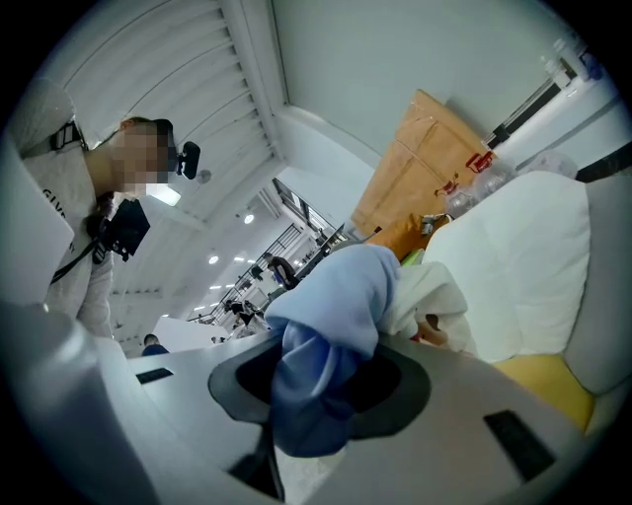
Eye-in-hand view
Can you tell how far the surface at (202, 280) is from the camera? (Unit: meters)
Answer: 4.18
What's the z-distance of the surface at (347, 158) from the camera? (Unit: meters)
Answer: 1.55
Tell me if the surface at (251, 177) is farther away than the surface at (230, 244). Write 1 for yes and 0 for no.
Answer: 0
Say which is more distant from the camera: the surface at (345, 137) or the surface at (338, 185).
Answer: surface at (338, 185)
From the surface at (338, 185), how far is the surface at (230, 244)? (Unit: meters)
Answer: 4.11
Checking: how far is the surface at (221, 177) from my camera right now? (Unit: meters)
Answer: 2.10
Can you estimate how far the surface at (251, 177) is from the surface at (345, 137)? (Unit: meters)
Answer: 1.99
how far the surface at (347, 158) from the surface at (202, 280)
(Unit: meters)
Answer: 5.34
